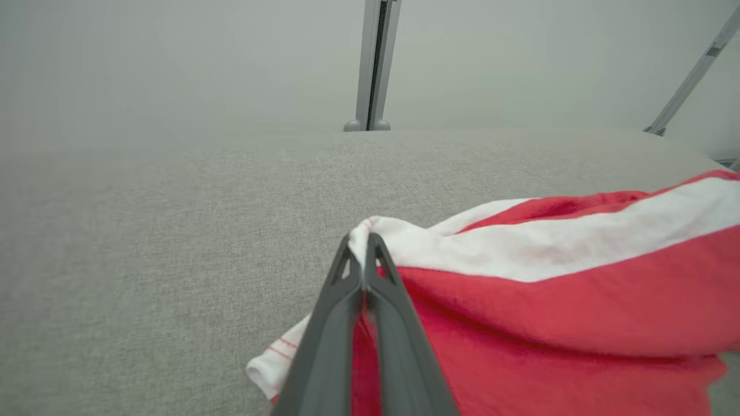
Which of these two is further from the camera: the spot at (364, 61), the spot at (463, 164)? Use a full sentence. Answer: Of the spot at (364, 61) and the spot at (463, 164), the more remote from the camera is the spot at (364, 61).
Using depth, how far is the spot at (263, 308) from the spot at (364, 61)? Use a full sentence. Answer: Measured in 3D, the distance from the spot at (263, 308) to the spot at (364, 61) is 0.572 meters.
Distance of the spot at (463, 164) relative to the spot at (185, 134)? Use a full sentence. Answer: The vector from the spot at (185, 134) to the spot at (463, 164) has a length of 0.569 meters.
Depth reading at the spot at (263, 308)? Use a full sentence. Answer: Looking through the camera, the spot at (263, 308) is about 0.149 meters away.
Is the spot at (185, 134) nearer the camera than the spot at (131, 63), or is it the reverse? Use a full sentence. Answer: In this photo, of the spot at (185, 134) and the spot at (131, 63), the one closer to the camera is the spot at (131, 63).
